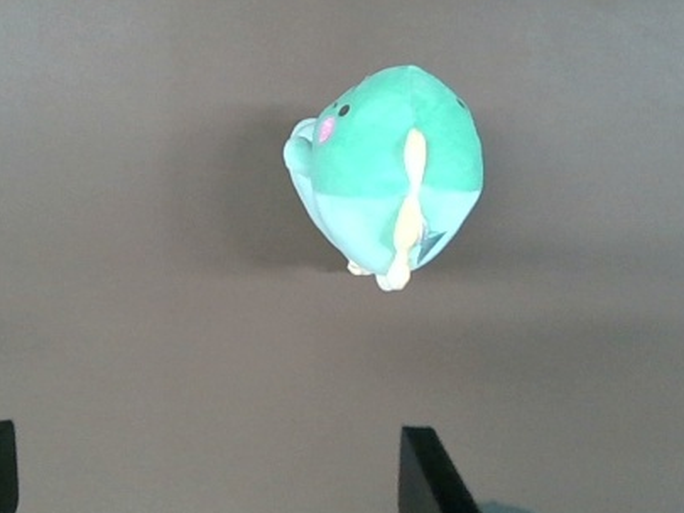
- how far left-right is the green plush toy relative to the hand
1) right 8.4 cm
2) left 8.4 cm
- 1
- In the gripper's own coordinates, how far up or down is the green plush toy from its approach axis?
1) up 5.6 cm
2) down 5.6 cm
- 1
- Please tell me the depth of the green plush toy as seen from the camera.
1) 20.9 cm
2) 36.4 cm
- 2
